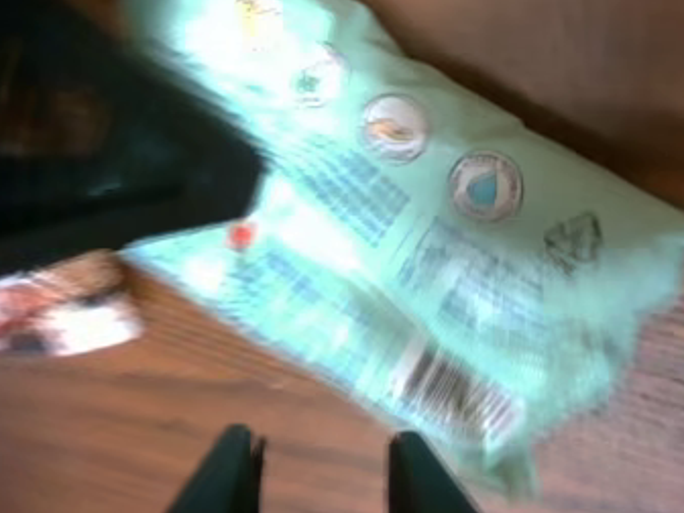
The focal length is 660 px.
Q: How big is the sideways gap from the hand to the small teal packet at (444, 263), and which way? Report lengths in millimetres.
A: 19 millimetres to the right
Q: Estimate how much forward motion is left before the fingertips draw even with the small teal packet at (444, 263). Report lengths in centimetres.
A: 4 centimetres
